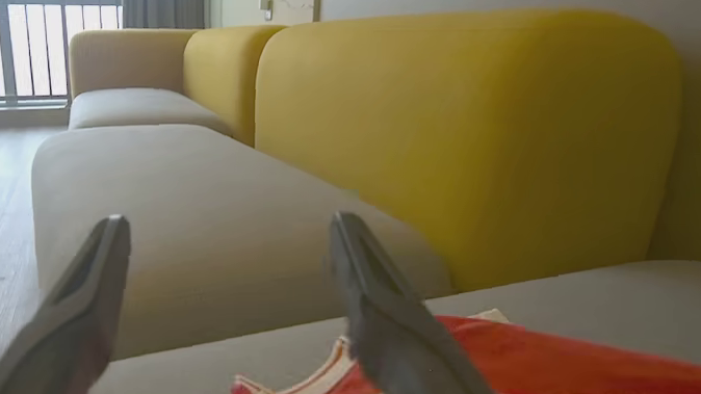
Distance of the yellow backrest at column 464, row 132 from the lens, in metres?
0.835m

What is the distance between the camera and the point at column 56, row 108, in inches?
128.6in

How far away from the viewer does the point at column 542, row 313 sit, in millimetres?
534mm

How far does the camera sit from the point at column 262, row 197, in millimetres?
887mm

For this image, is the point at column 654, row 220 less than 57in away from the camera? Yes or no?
yes

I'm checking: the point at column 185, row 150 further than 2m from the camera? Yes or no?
no

